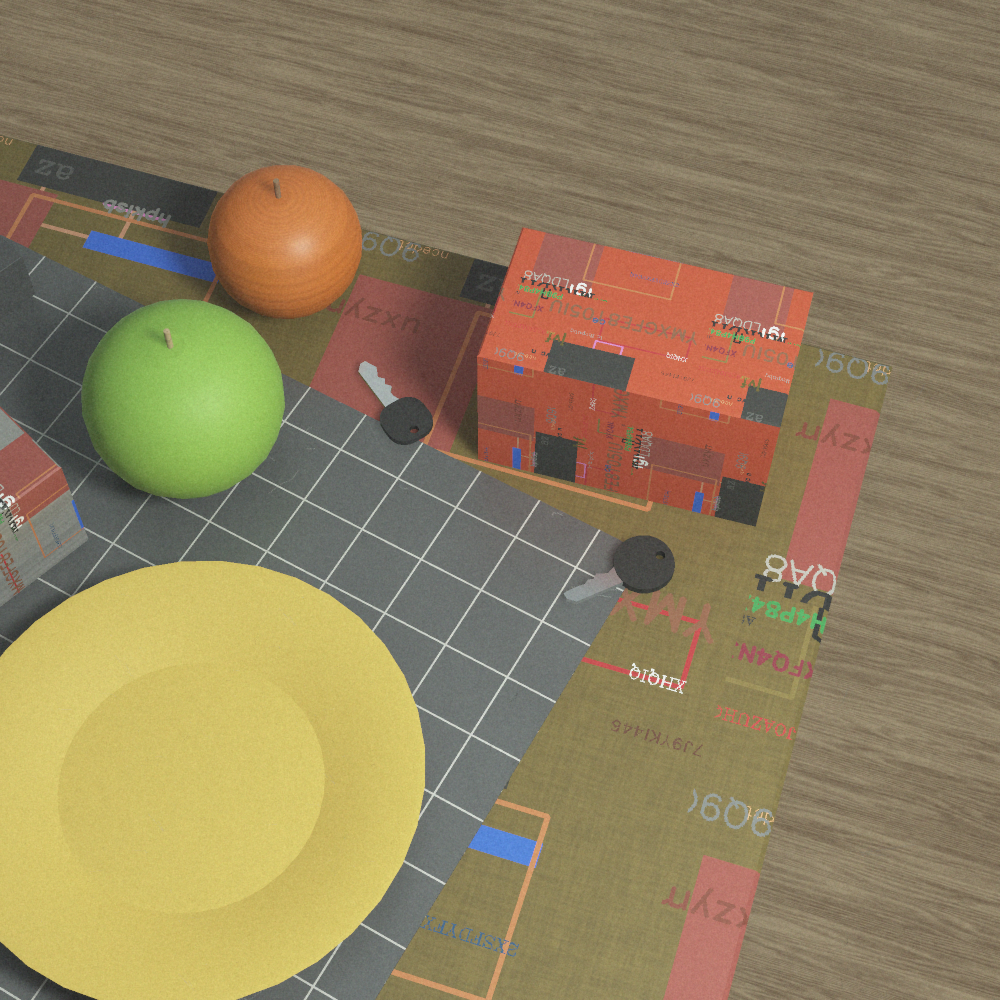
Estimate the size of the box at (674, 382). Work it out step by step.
True size: about 12.0 cm
Edges: (484, 336), (784, 409)
Size in pixels = sqrt((784 - 484)^2 + (409 - 336)^2) = 309 px
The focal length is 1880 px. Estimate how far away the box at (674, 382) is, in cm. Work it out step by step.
Depth = focal length * true size / size in pixels = 1880 * 12.0 / 309 = 73.0 cm
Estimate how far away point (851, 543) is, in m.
1.780
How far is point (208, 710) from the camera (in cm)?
73.1
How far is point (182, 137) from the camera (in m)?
2.030
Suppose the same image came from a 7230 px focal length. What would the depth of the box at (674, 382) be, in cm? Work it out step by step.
Depth = focal length * true size / size in pixels = 7230 * 12.0 / 309 = 280.8 cm
